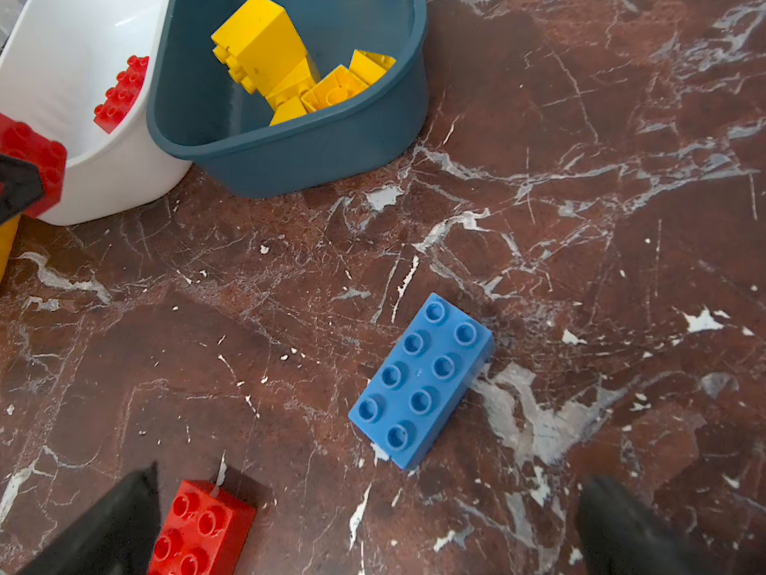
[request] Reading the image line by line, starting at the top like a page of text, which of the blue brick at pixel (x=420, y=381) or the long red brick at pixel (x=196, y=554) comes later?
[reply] The long red brick
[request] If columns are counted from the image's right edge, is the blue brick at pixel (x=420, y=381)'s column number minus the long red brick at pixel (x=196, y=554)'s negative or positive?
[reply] Negative
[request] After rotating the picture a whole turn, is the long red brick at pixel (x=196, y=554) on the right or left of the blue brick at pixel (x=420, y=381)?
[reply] Left
